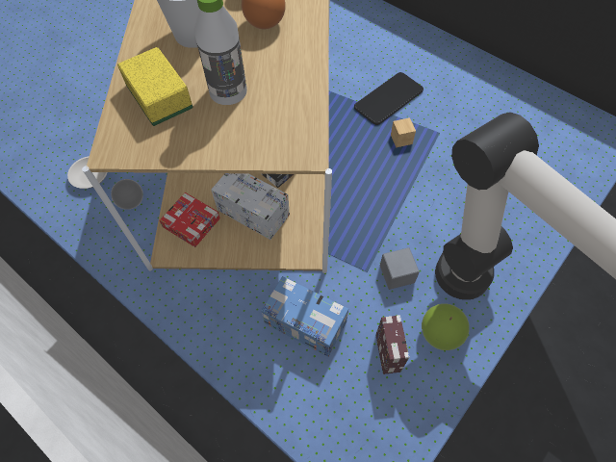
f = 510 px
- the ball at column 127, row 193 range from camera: 0.96 meters.
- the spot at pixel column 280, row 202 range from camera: 0.91 meters.
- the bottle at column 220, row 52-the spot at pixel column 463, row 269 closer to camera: The bottle at column 220, row 52.
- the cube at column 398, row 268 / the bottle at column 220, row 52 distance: 0.46 meters.
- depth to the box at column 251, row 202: 0.91 meters.
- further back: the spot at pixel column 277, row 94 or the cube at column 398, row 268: The cube at column 398, row 268.
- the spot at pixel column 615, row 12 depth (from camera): 0.96 meters.
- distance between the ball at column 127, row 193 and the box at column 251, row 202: 0.24 meters.
